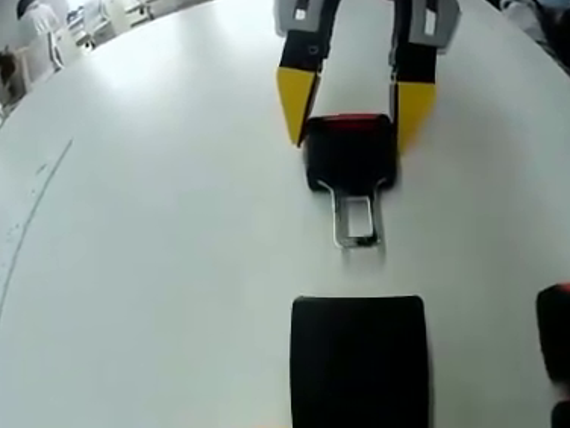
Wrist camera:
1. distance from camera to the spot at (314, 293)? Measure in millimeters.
Roughly 145 millimeters from the viewpoint.
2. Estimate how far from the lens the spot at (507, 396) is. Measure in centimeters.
The spot at (507, 396) sits about 9.7 centimeters away.
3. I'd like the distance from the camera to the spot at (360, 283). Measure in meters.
About 0.144 meters.
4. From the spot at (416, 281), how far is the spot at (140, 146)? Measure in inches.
Roughly 9.2 inches.
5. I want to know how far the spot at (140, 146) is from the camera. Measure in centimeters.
24.8 centimeters from the camera.
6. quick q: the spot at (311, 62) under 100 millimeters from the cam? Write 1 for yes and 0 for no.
0
